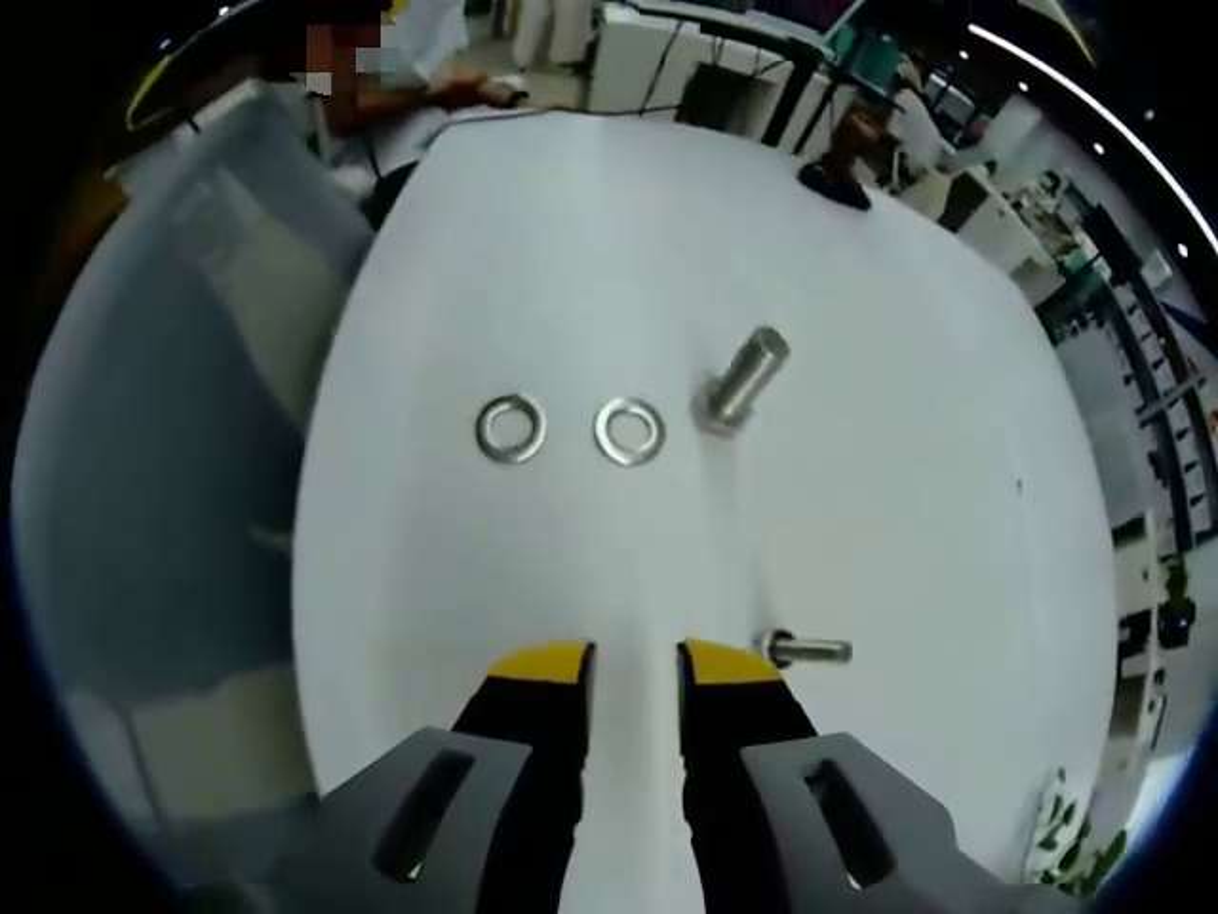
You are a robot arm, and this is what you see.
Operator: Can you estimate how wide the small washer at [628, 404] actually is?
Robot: Roughly 0.03 meters.
